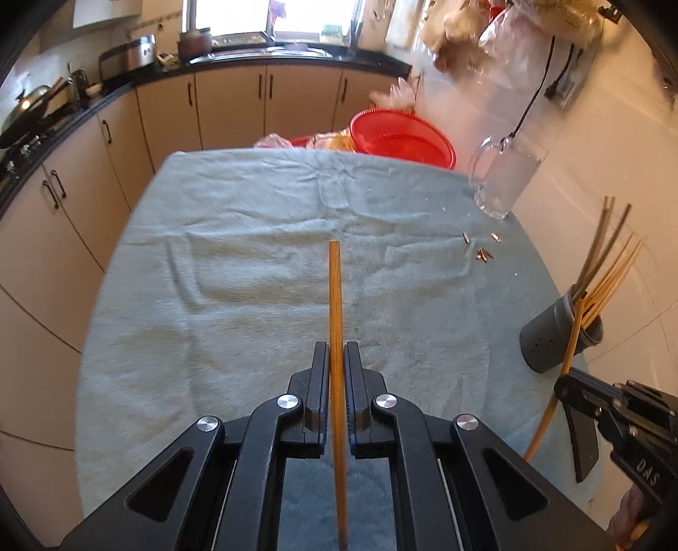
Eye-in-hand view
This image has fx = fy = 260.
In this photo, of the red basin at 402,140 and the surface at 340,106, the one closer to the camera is the red basin at 402,140.
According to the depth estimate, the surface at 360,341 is 24.7 cm from the camera.
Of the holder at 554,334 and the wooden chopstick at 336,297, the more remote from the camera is the holder.
